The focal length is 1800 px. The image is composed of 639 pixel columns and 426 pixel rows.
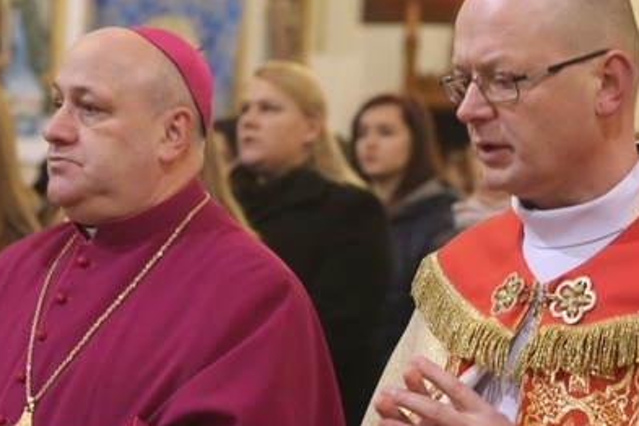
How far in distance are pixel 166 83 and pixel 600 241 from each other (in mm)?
1145

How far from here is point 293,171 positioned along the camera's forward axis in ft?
19.5

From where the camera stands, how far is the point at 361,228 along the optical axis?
18.9 feet

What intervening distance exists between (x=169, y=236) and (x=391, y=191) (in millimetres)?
3014

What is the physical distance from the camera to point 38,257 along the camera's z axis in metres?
3.98

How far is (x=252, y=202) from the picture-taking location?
19.6ft

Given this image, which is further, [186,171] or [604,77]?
[186,171]

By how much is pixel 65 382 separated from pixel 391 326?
105 inches

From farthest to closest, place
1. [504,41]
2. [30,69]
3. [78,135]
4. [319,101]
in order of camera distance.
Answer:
1. [30,69]
2. [319,101]
3. [78,135]
4. [504,41]

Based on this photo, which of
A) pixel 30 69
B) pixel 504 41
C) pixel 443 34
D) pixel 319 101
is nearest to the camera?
pixel 504 41

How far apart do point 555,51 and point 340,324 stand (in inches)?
112

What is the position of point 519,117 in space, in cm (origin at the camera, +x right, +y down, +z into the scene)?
(31, -15, 281)

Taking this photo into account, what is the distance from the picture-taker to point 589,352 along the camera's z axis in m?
2.86

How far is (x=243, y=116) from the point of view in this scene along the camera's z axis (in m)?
6.17

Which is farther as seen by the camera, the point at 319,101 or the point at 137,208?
the point at 319,101

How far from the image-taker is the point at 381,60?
59.4 ft

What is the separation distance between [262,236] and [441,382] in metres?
3.07

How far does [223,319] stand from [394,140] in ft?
10.6

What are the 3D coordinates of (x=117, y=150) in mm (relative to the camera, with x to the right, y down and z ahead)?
(-413, -128, 3669)

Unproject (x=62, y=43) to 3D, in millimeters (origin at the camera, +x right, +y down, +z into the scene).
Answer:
(-1975, -1306, 13793)

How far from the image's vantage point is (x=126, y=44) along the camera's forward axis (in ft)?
12.2

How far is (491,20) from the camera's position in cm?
285

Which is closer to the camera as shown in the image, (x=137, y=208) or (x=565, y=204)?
(x=565, y=204)
